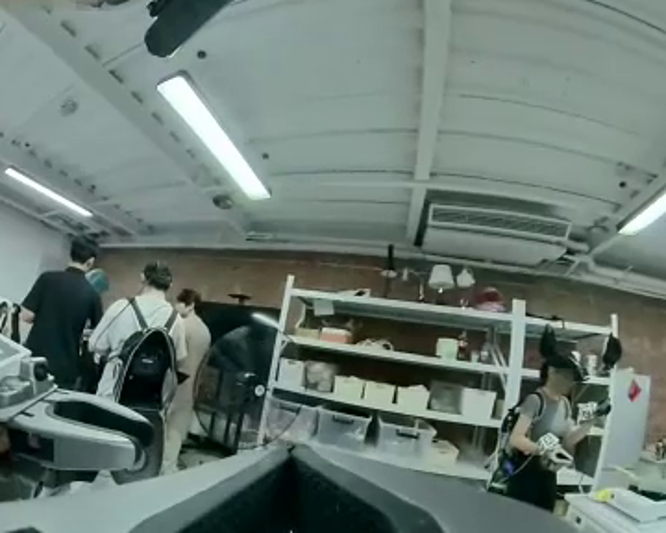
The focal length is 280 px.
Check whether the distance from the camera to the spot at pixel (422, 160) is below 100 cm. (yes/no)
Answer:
No.
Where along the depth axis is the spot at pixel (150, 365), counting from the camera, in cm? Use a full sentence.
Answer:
The depth of the spot at pixel (150, 365) is 121 cm.
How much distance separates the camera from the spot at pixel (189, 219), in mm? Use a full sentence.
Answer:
Seen from the camera, the spot at pixel (189, 219) lies at a depth of 3637 mm.
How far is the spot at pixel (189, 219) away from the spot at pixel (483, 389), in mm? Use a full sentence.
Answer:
The distance from the spot at pixel (189, 219) to the spot at pixel (483, 389) is 4145 mm.
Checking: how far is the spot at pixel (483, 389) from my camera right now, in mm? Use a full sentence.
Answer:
In this image, the depth of the spot at pixel (483, 389) is roughly 2483 mm.
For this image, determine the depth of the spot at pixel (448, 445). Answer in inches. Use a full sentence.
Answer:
The spot at pixel (448, 445) lies at roughly 80 in from the camera.
